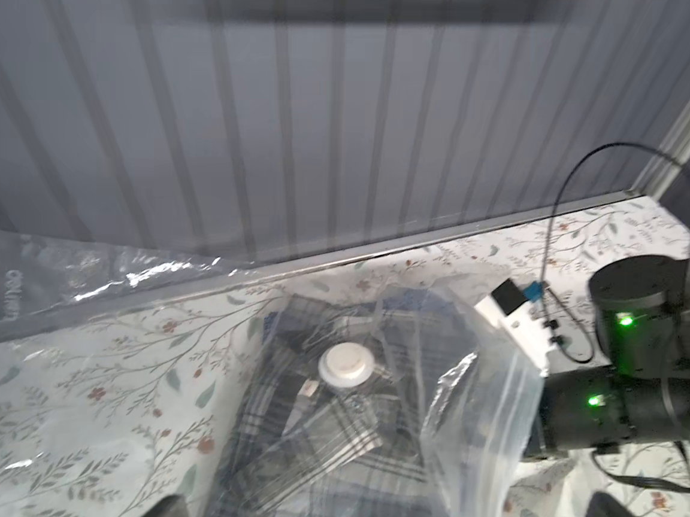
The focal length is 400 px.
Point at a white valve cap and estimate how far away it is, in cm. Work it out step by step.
Location: (345, 362)
Edge pixels: (318, 365), (374, 365)
Size in the image = 374 − 318 = 56 px
Actual size ≈ 5.4 cm
Distance = focal length × actual size ÷ size in the image = 400 × 5.4 ÷ 56 = 38.6 cm
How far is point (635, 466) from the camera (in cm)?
43.3
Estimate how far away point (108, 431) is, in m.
0.389
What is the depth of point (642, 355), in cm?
25.2
